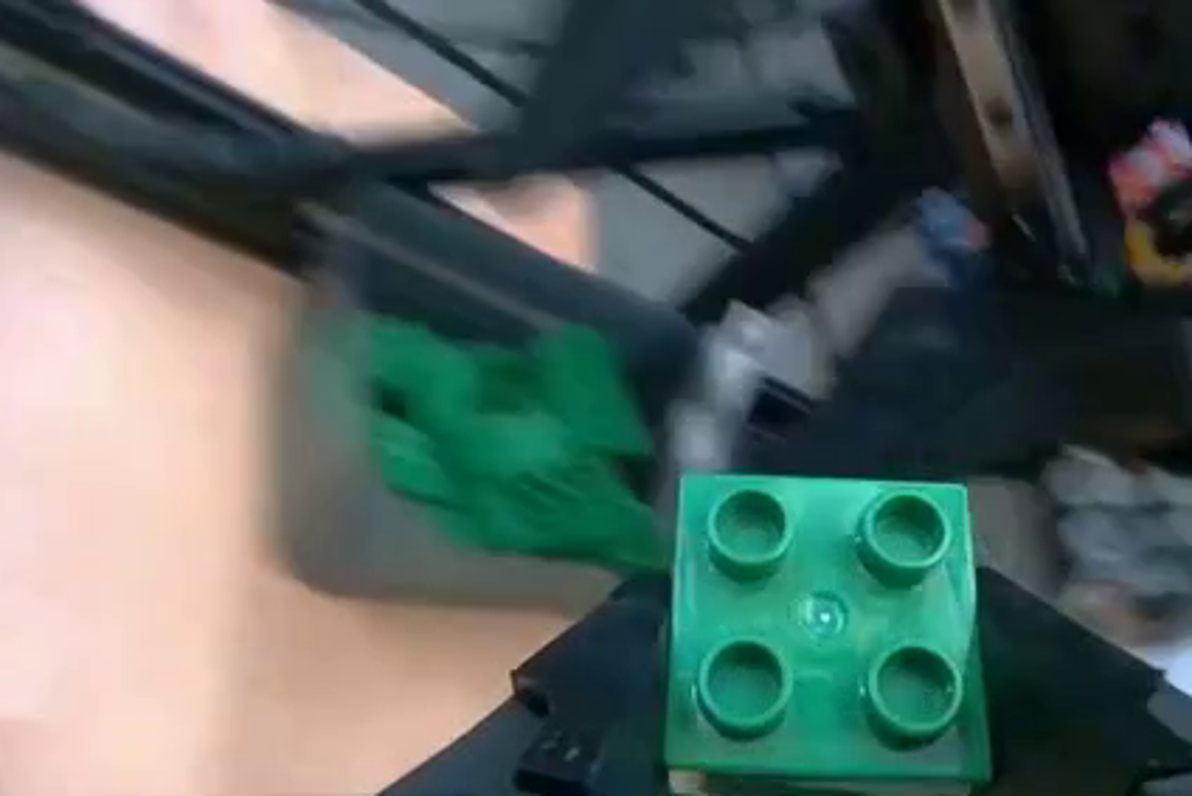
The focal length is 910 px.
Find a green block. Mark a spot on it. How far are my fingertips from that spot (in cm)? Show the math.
Where the fingertips would meet: pixel (788, 623), depth ≈ 11.0 cm
Green block: pixel (825, 693), depth ≈ 8.9 cm
Forward = object depth − fingertip depth = 8.9 − 11.0 = -2.1 cm
Right of the fingertips ≈ 0.2 cm
Down from the fingertips ≈ 0.3 cm
Total distance = √(forward² + right² + down²) = √((-2.1)² + 0.2² + 0.3²) = 2.1 cm
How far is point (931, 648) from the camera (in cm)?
8.5
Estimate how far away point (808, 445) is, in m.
0.156
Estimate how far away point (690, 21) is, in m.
0.111
